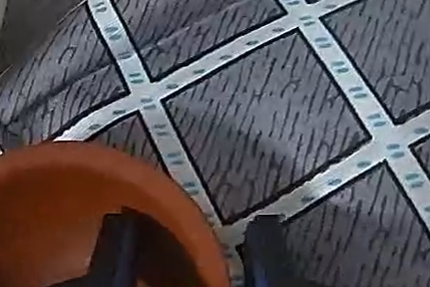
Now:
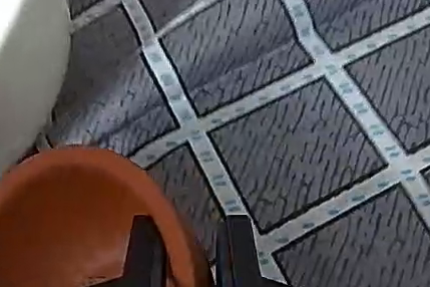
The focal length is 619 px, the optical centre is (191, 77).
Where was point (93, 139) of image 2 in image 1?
[27, 104]
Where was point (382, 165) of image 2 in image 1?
[364, 138]
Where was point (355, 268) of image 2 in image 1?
[330, 265]
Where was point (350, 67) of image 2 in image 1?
[328, 19]
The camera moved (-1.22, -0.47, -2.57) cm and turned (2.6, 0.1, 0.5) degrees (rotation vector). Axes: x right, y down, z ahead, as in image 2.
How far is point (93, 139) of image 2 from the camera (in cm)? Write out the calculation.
In image 1: (27, 104)
Lens distortion: small
Without the rotation = (27, 104) rotated by (-2.6, -0.1, -0.5) degrees = (26, 134)
Parallax in x = 26 - 93 = -67 px
Pixels from centre = 26 - 191 = -165 px
Depth = (focal length · move right - pixels from centre · move ahead) / parallax = (619 · (-1.22) - (-165) · (-2.57)) / (-67) = (-755.18 - 424.05) / (-67) = -1179.23 / (-67) = 17.6 cm
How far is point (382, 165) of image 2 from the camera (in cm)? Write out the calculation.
In image 1: (364, 138)
Lens distortion: too large to triangulate
Depth ≈ 15.3 cm
